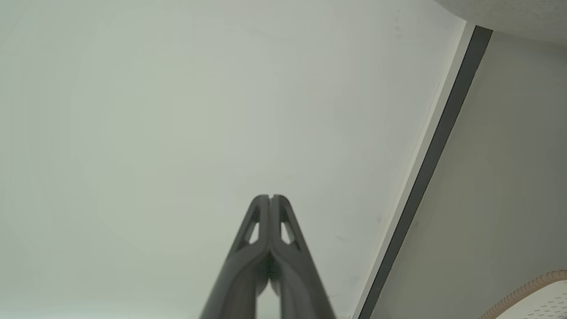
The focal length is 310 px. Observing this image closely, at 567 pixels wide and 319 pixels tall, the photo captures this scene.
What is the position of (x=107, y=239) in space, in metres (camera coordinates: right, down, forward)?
(-0.491, 0.222, 0.808)

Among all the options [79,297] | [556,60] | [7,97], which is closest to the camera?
[556,60]

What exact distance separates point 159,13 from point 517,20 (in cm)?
54.8

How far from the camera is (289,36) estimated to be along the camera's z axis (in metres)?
0.618

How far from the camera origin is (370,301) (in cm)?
101.0

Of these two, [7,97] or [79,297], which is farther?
[79,297]

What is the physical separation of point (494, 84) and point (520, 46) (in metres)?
0.080

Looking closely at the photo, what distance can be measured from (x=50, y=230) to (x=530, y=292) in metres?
1.019

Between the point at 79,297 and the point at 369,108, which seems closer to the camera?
the point at 369,108

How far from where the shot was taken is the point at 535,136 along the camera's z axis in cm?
53.4

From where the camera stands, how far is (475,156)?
66.9 centimetres

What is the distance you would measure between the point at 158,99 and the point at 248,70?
7.92 inches

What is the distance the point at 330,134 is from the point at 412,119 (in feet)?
0.630

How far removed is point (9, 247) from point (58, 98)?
19.87 inches

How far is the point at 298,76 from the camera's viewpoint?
655mm

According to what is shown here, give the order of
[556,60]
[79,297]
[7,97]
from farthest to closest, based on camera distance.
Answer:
[79,297]
[7,97]
[556,60]

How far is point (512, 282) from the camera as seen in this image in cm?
54.1

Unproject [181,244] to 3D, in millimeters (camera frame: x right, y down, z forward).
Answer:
(-293, 243, 841)

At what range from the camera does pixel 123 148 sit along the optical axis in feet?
2.266

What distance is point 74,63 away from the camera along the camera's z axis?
599mm

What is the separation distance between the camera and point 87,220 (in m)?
0.772

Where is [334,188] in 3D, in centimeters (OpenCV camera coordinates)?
(13.0, 7.6, 79.6)

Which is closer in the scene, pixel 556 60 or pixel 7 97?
pixel 556 60
